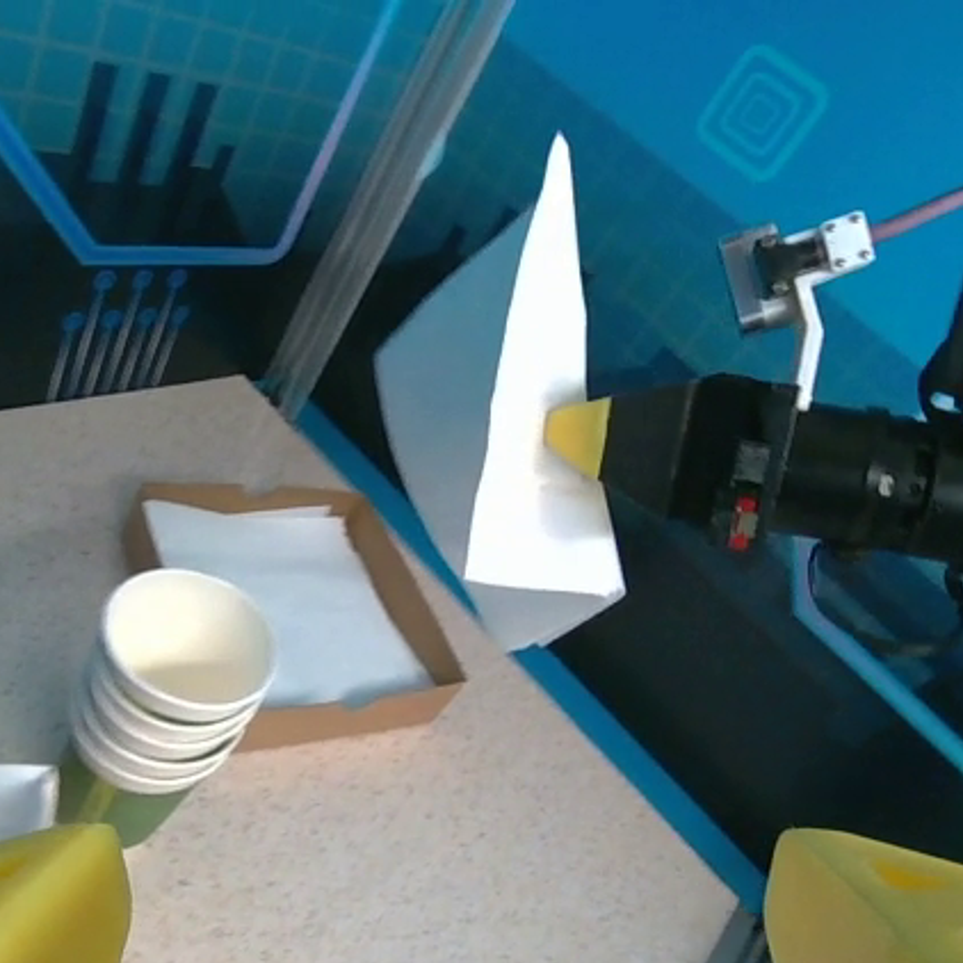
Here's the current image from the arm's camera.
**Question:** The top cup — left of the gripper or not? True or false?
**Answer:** true

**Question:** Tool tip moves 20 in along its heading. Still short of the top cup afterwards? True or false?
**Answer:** false

